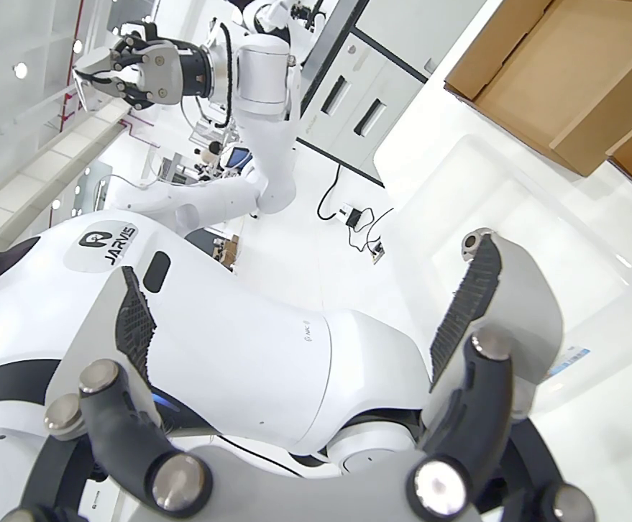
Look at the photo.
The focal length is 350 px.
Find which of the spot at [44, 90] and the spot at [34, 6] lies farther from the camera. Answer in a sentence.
The spot at [44, 90] is deeper.
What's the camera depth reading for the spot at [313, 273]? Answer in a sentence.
It's about 2666 millimetres away.
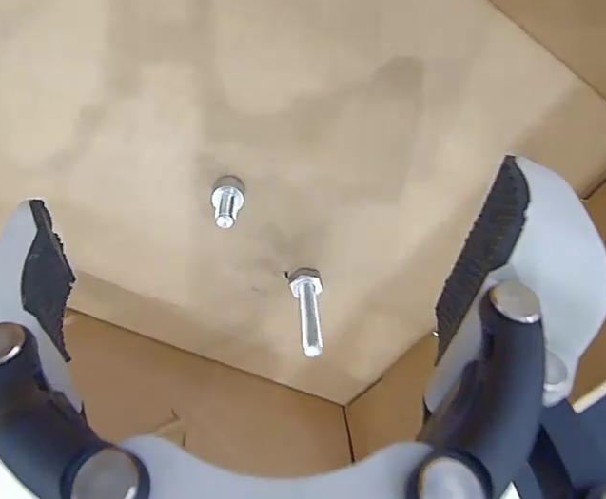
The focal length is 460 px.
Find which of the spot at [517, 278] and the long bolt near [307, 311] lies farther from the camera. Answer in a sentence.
The long bolt near [307, 311] is deeper.
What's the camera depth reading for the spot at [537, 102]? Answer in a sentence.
It's about 165 millimetres away.
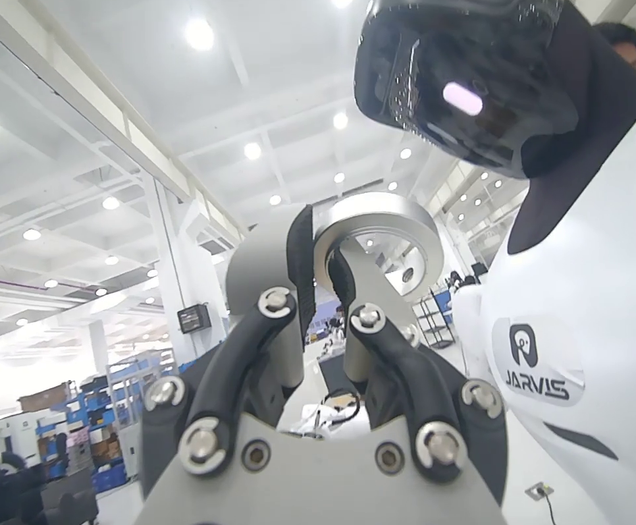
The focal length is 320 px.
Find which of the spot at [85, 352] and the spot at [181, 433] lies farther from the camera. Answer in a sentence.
The spot at [85, 352] is deeper.
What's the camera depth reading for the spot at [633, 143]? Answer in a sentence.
It's about 199 millimetres away.
